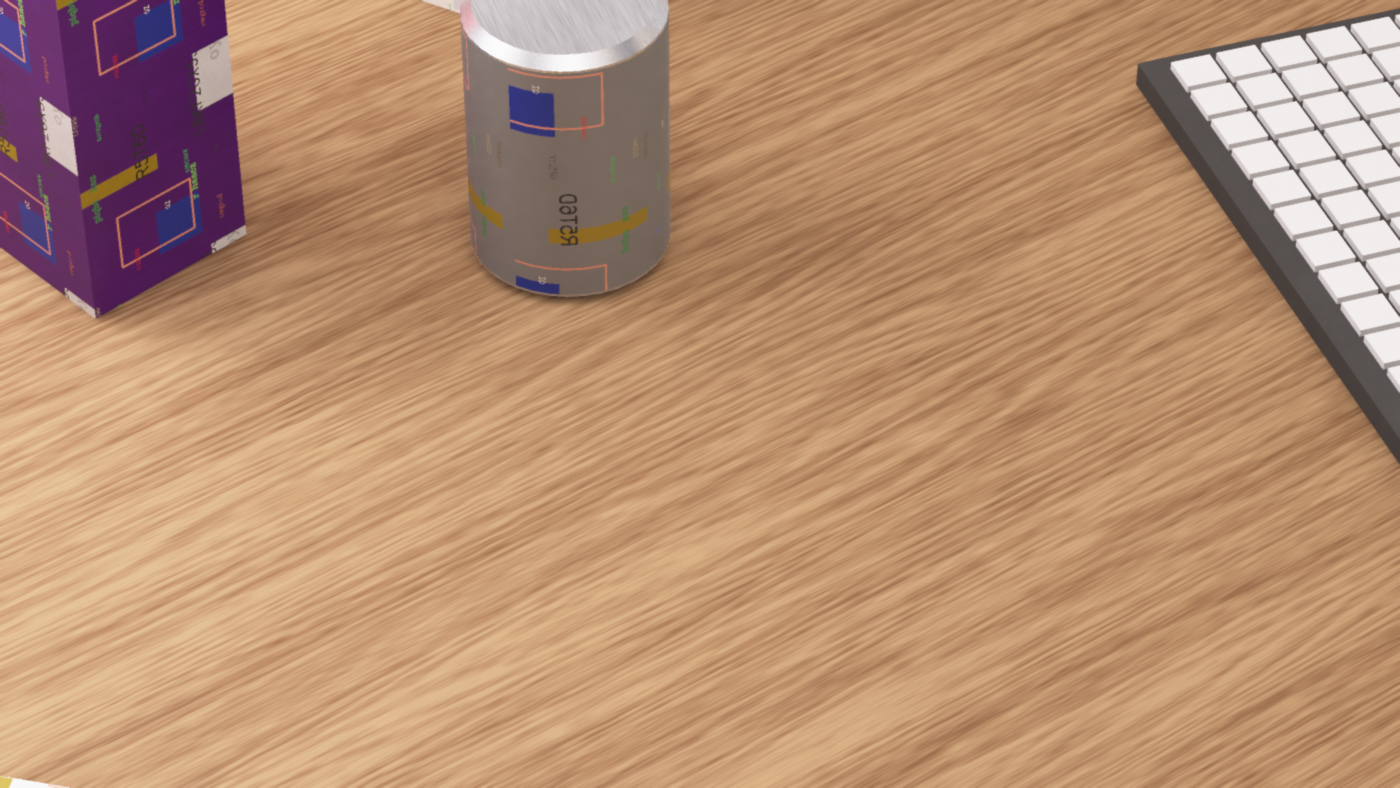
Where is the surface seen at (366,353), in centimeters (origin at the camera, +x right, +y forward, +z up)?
(-12.0, 151.7, 1.5)

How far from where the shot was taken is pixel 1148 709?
1381 mm

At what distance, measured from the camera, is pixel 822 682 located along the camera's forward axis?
1391 mm

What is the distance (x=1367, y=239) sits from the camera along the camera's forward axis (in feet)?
5.047

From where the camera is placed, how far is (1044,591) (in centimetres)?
142.3

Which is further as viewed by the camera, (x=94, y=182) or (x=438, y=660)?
(x=94, y=182)

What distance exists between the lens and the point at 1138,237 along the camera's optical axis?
5.139 feet

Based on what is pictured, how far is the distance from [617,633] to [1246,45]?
1.286 ft

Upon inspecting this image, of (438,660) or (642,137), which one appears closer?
(438,660)

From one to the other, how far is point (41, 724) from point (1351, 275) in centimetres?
49.6

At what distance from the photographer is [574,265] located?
152.5 centimetres

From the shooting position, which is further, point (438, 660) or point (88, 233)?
point (88, 233)

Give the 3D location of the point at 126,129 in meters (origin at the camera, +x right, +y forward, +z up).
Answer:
(-0.203, 1.493, 0.094)

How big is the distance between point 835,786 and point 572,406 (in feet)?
0.674

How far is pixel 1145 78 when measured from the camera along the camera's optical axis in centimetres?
162.3

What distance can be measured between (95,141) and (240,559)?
0.163m

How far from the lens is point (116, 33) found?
57.72 inches
